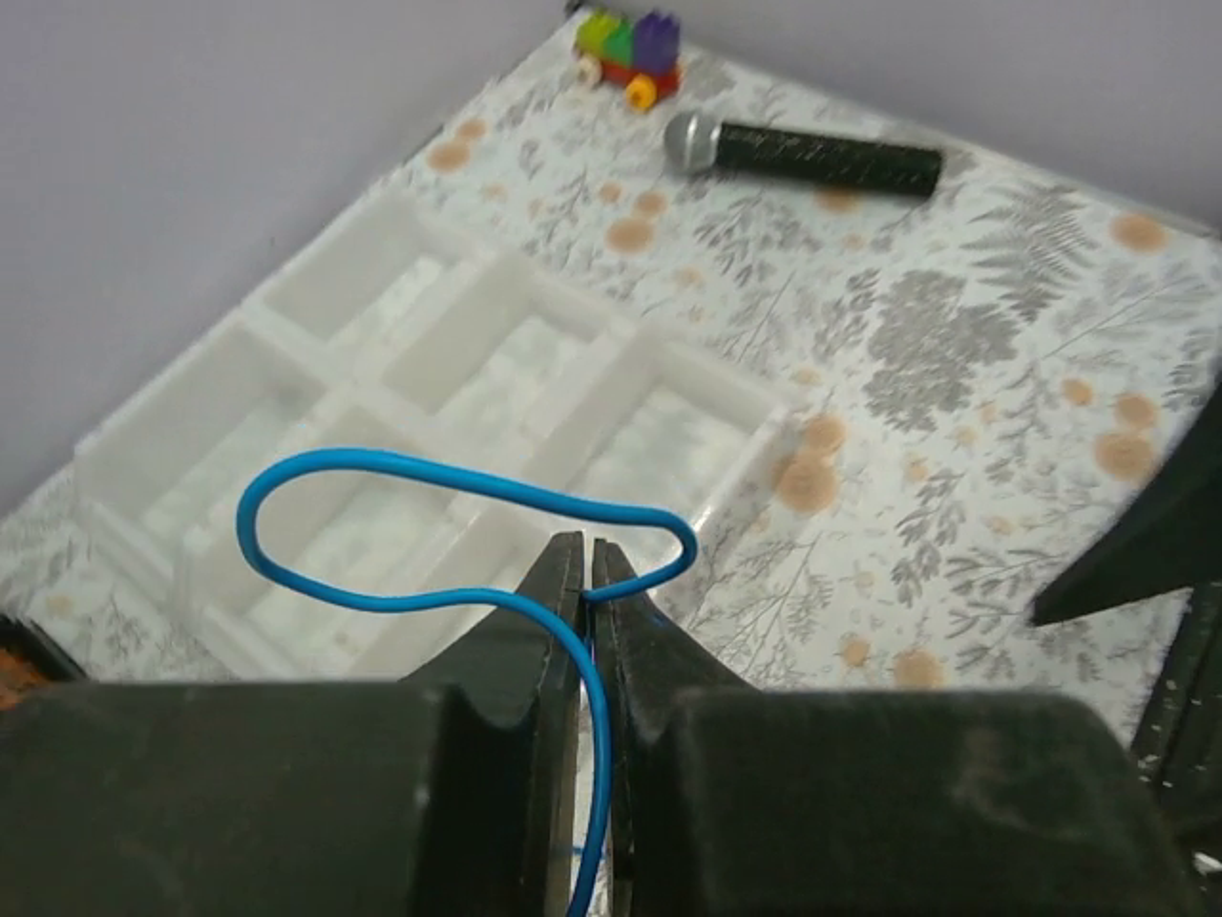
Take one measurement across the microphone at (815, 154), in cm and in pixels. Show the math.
True span ~ 22.6 cm
Endpoints: (666, 139), (939, 168)
Span in the image = sqrt((939 - 666)**2 + (168 - 139)**2) = 275 px
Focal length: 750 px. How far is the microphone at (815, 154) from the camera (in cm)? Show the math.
Depth = focal length * true span / span in the image = 750 * 22.6 / 275 = 61.6 cm
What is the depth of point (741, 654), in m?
0.464
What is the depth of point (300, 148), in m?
0.629
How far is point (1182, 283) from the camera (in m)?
0.571
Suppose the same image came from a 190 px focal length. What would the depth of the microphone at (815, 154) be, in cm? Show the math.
Depth = focal length * true span / span in the image = 190 * 22.6 / 275 = 15.6 cm
